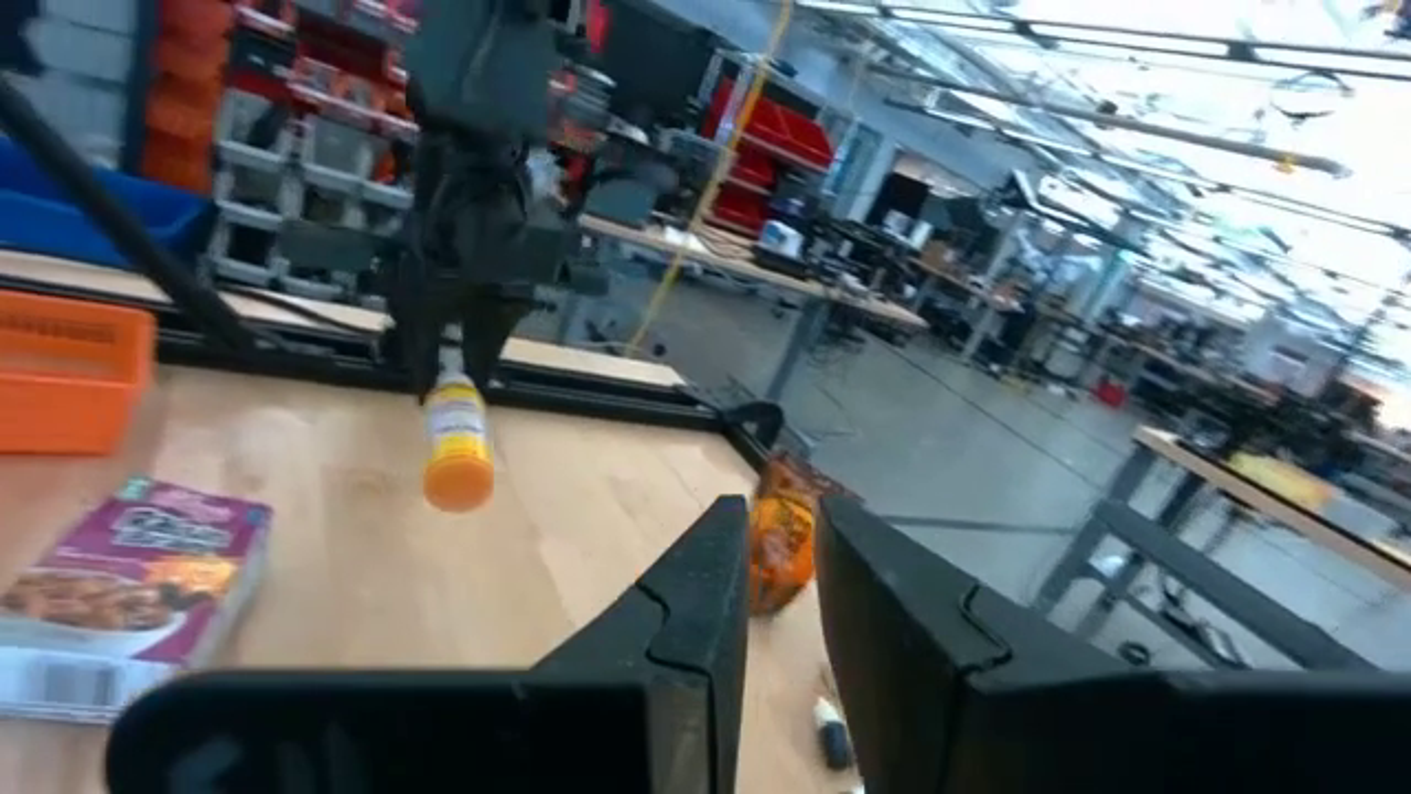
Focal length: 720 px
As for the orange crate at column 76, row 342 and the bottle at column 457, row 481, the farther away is the orange crate.
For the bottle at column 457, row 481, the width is 2.9 cm.
